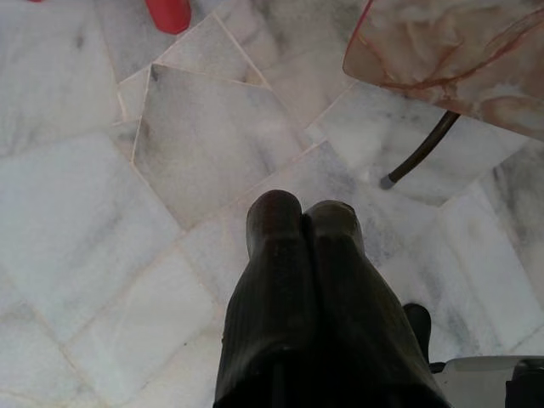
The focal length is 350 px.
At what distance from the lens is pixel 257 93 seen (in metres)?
0.697

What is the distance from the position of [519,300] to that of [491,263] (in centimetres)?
9.0

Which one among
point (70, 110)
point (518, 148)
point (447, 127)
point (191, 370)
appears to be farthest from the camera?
point (518, 148)

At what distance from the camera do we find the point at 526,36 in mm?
318

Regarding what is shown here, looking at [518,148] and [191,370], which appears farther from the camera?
[518,148]

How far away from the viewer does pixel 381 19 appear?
0.348 m

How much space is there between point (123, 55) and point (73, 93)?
0.401 ft

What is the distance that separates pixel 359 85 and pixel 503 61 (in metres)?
0.380

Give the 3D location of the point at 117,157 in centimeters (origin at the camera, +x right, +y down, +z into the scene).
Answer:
(-28.7, -8.7, 66.1)

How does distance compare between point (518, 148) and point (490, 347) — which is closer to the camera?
point (490, 347)

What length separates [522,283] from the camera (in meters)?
0.680

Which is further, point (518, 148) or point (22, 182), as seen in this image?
point (518, 148)

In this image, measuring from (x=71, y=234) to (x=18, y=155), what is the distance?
0.182 meters

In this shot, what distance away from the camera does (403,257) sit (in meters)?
0.669

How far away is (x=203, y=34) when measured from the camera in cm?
70.7

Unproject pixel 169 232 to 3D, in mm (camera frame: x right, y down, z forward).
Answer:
(-185, 54, 647)

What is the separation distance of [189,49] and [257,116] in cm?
19.4

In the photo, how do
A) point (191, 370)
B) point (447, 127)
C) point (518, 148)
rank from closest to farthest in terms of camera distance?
point (447, 127) → point (191, 370) → point (518, 148)

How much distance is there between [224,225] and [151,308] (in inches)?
7.76

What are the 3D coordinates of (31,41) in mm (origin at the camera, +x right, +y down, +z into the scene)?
(-461, -317, 682)

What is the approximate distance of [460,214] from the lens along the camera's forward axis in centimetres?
69.0

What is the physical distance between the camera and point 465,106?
1.424ft

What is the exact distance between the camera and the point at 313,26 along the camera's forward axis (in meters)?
0.727
